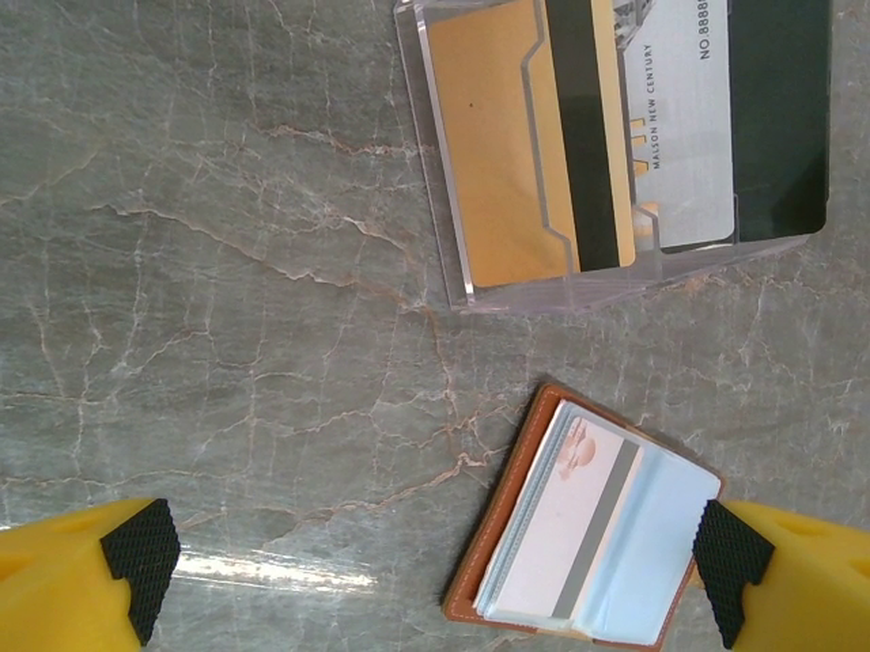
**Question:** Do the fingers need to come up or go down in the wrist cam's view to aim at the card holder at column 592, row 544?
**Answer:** Down

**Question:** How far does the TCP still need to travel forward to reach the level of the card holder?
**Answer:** 0.107 m

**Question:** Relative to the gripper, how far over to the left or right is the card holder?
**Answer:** 0.071 m right

